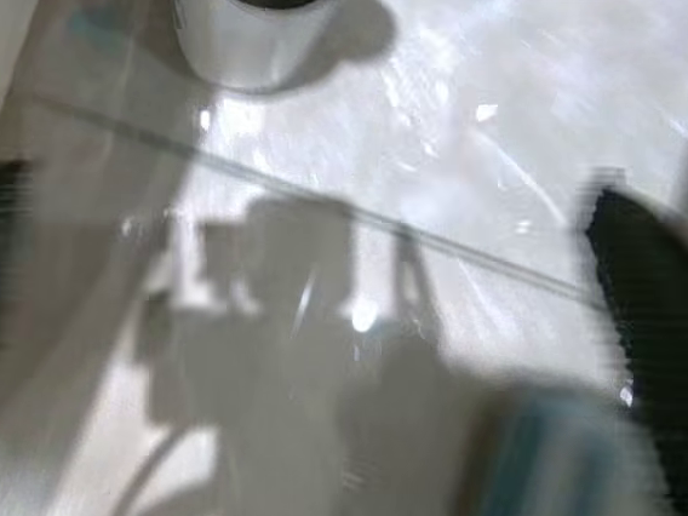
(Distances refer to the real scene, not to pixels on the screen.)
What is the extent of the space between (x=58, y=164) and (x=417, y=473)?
0.215m

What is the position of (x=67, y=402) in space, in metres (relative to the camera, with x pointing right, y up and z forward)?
(-0.124, -0.065, 0.337)

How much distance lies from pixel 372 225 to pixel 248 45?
116 millimetres

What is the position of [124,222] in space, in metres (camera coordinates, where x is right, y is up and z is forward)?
(-0.100, 0.016, 0.343)

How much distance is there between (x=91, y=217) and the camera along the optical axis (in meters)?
0.340

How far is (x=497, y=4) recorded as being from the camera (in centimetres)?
38.2

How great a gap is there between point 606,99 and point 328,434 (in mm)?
205

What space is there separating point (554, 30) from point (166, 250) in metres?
0.212

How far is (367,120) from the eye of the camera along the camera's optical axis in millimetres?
366

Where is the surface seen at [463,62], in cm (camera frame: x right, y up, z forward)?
(5.4, 9.3, 37.6)

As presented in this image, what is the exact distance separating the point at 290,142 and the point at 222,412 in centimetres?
12.7

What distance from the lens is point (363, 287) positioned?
0.362 metres

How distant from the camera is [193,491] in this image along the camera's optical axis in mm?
346

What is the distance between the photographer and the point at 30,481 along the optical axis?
333 mm

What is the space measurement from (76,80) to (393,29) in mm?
150

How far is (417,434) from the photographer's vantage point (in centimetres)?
36.4

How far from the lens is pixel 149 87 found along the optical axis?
348 mm

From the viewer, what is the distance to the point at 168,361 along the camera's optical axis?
1.130 feet
